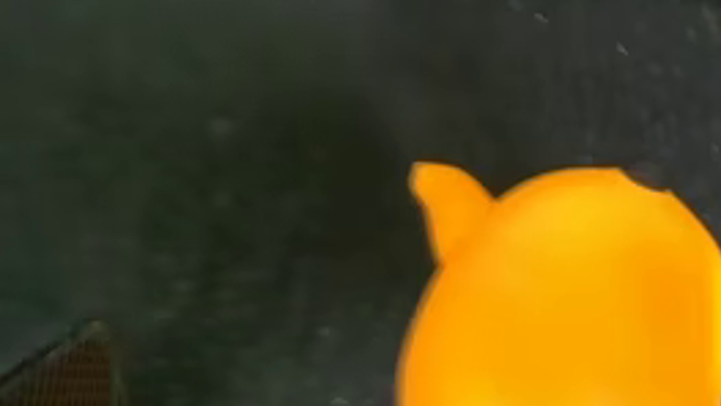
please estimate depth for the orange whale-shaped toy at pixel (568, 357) 5.9 inches.
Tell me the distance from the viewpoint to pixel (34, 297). 12.3 inches.
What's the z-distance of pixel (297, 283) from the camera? 11.7 inches.
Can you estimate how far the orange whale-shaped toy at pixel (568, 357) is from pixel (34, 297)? 8.5 inches.
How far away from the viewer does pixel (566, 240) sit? 6.2 inches.
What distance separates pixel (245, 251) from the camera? 11.9 inches.
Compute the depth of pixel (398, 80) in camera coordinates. 12.0 inches.
